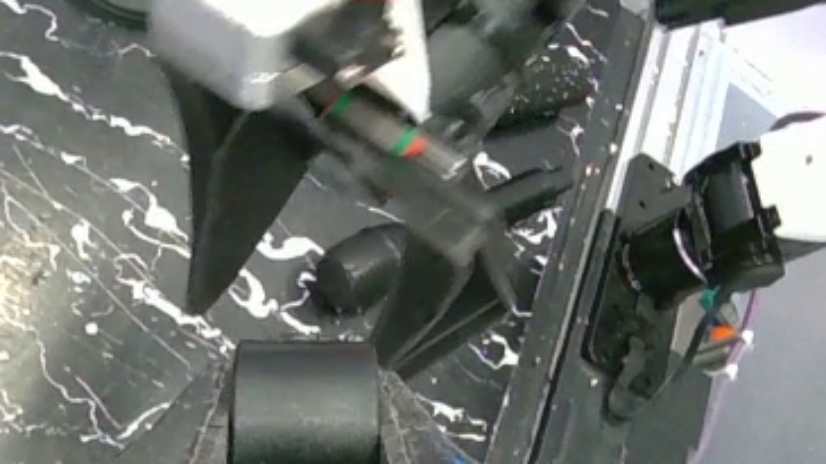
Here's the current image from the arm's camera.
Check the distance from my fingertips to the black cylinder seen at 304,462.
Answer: Estimated at 29 millimeters.
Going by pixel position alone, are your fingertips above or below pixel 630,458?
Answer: The fingertips appear above pixel 630,458 in the frame.
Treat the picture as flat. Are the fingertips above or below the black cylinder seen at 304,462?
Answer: The fingertips appear above the black cylinder seen at 304,462 in the picture.
